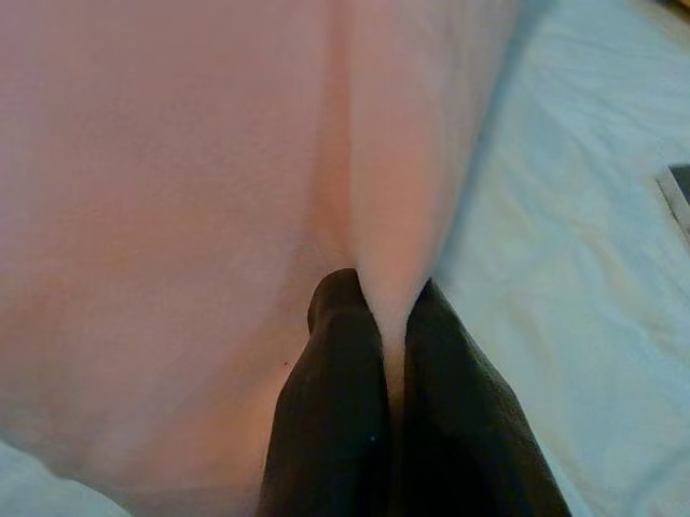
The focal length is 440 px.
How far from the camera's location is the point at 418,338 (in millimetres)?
66

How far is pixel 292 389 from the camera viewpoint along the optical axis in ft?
0.21

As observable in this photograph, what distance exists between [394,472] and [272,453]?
18mm

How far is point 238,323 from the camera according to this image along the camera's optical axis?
3.79 inches

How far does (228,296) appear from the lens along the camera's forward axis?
97 mm

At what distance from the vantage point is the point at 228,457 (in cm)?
8.7

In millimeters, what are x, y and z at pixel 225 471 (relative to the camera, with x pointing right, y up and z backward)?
(-23, -42, -87)

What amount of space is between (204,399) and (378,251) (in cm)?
4.8

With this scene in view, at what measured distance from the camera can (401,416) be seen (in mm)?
66

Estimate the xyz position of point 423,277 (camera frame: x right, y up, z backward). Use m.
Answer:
(0.014, -0.003, -0.077)

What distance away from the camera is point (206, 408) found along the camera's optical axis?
0.09 metres

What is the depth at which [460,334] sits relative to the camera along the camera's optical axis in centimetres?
6.7

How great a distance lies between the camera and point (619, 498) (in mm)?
170

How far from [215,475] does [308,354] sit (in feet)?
0.13

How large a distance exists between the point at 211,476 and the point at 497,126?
0.23m

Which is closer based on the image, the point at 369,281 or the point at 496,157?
the point at 369,281

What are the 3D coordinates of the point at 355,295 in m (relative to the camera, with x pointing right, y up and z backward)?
(0.002, -0.007, -0.075)
